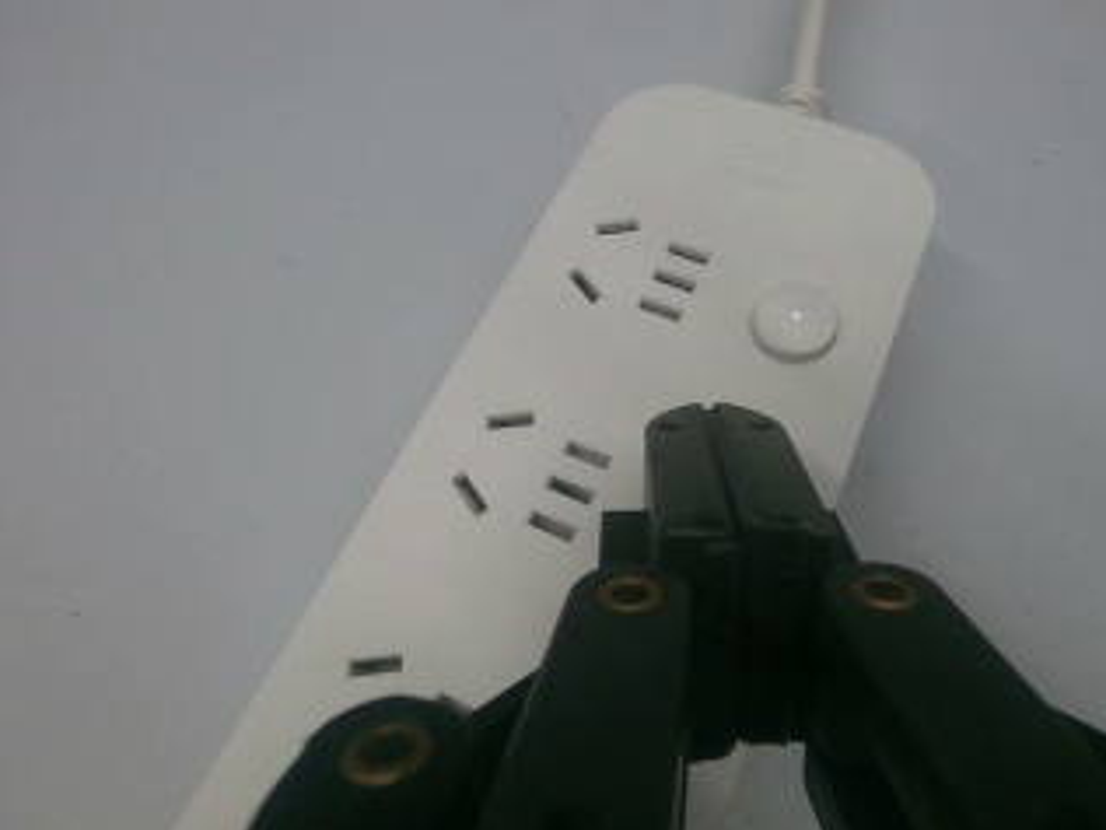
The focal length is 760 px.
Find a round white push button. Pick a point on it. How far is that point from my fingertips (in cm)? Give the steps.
Where the fingertips would meet: pixel (685, 464), depth: about 11.2 cm
Round white push button: pixel (796, 323), depth: about 12.8 cm
Ahead = object depth - fingertip depth = 12.8 - 11.2 = 1.6 cm
Right of the fingertips: about 2.0 cm
Down from the fingertips: about -2.3 cm
Straight-line distance = sqrt(ahead^2 + right^2 + down^2) = sqrt(1.6^2 + 2.0^2 + (-2.3)^2) = 3.4 cm
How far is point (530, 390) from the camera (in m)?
0.126
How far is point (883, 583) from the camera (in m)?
0.070
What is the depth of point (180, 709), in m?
0.137
